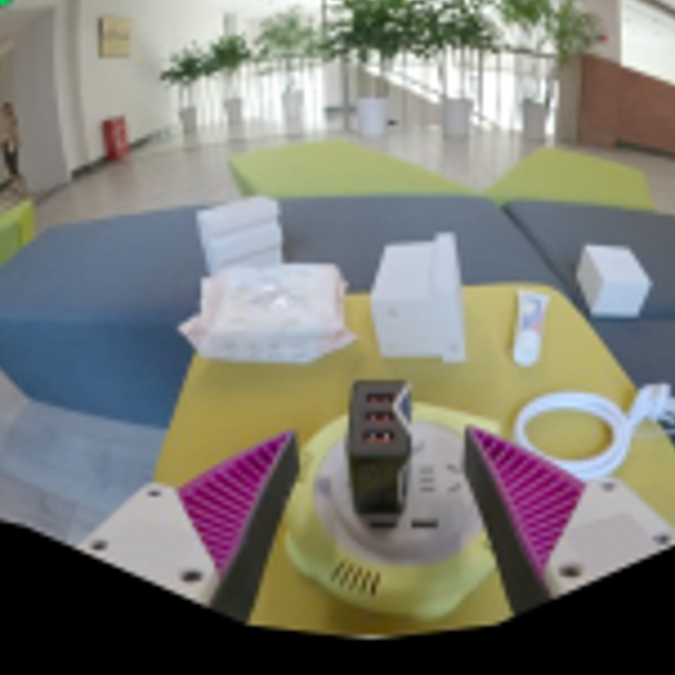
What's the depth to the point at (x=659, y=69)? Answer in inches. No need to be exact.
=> 130 in.
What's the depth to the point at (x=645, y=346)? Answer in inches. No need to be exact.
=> 15 in.
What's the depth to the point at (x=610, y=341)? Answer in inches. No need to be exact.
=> 15 in.
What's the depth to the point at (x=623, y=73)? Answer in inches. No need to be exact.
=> 114 in.
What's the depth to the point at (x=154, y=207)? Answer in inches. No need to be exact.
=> 90 in.
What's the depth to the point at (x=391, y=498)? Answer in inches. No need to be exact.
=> 7 in.
